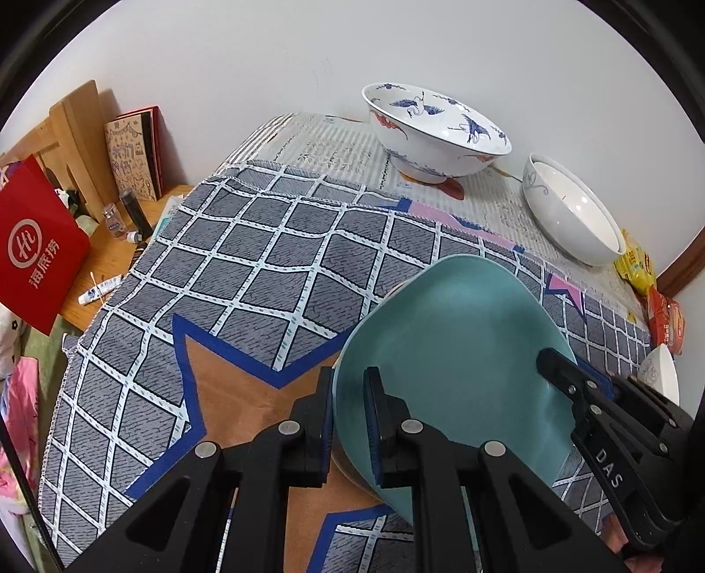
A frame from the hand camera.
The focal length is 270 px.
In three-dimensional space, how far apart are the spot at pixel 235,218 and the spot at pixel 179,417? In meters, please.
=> 0.162 m
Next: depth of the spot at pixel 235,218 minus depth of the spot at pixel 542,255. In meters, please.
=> -0.053 m
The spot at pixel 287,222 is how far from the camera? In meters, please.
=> 0.210 m
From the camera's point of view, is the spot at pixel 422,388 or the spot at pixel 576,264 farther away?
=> The spot at pixel 576,264
